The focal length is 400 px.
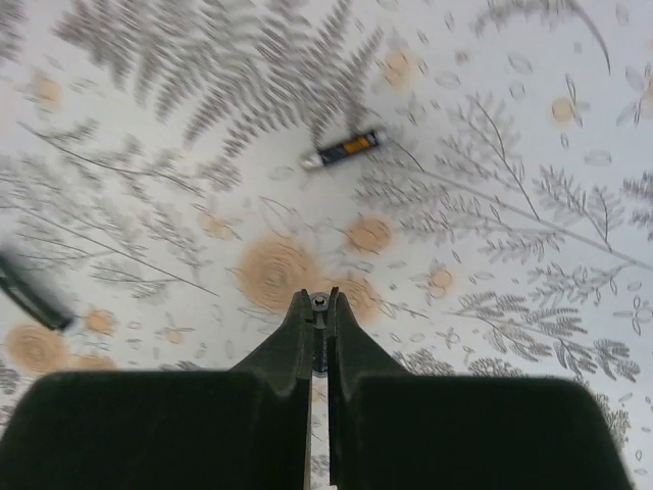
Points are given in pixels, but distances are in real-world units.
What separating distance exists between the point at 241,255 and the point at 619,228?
0.193 meters

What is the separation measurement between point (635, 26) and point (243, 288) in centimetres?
22.1

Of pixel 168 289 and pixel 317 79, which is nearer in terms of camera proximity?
pixel 317 79

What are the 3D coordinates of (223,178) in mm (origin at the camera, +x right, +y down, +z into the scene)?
(-54, -37, 209)

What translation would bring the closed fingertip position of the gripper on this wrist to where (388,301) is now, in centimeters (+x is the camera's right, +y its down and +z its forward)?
(3.5, 0.9, 7.1)

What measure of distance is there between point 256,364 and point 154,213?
0.165 meters

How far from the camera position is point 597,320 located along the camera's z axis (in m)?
0.210

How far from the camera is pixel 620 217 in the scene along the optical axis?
7.59 inches

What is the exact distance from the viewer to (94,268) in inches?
9.22

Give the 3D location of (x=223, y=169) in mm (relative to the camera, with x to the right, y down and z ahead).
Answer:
(-53, -41, 207)

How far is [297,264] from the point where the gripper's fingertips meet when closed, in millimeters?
72

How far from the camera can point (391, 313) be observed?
0.222m

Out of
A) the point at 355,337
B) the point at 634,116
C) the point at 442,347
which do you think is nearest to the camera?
the point at 355,337

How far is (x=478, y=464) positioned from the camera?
0.098ft

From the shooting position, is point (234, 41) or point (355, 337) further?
point (234, 41)

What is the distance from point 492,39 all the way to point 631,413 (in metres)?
0.216

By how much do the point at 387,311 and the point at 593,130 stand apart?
0.434ft

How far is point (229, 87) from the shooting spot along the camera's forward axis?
0.194 metres

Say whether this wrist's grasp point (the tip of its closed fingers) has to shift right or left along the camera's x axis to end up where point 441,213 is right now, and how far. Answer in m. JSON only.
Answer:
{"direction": "right", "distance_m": 0.059}

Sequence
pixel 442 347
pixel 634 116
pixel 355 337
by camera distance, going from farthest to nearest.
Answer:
pixel 442 347, pixel 634 116, pixel 355 337

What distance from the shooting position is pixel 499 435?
0.031 metres

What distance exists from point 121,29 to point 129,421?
0.216m

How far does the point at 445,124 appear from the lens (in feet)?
0.619

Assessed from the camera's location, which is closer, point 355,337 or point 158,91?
point 355,337

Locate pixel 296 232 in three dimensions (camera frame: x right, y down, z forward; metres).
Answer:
(-0.016, -0.009, 0.213)

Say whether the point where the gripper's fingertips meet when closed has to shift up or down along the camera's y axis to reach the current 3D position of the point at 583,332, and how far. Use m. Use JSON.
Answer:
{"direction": "down", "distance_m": 0.025}

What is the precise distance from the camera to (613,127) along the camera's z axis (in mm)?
181
